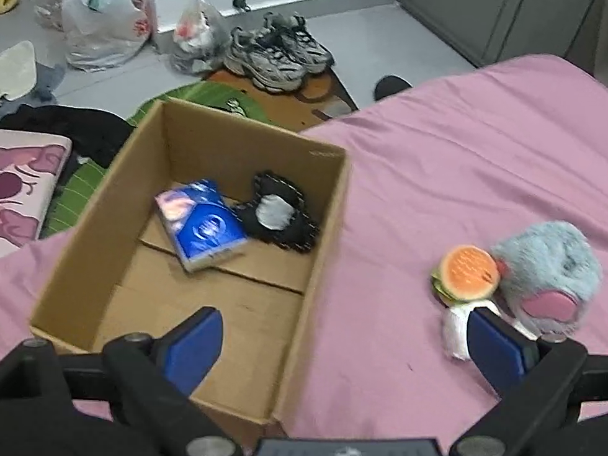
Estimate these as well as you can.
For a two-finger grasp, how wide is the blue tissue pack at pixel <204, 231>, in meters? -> Around 0.049 meters, I'd say.
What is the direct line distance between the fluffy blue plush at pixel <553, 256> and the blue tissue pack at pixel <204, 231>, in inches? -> I get 10.0 inches.
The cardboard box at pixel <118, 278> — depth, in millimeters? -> Close to 302 millimeters.
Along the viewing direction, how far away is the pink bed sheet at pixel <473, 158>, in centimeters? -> The camera is 43.2 centimeters from the pink bed sheet at pixel <473, 158>.
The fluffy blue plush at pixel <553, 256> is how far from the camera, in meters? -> It's about 0.320 meters away.
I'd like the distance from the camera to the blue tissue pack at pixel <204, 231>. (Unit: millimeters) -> Depth: 317 millimeters.
